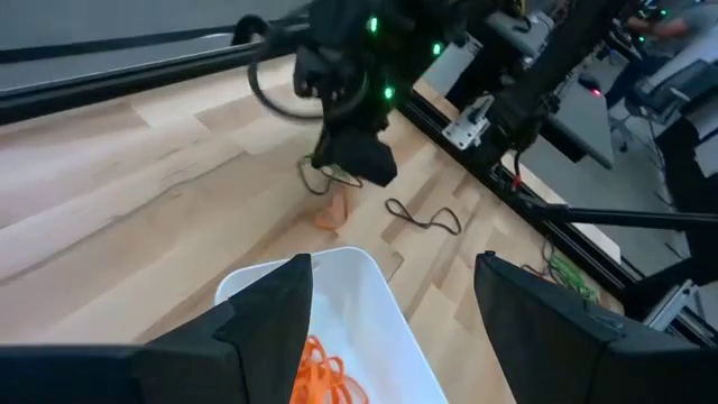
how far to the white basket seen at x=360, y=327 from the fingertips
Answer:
Estimated at 250 millimeters.
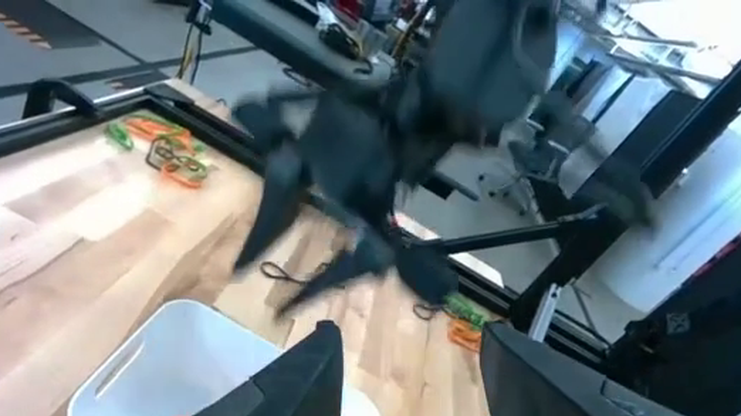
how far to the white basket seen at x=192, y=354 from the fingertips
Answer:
Estimated at 325 millimeters.
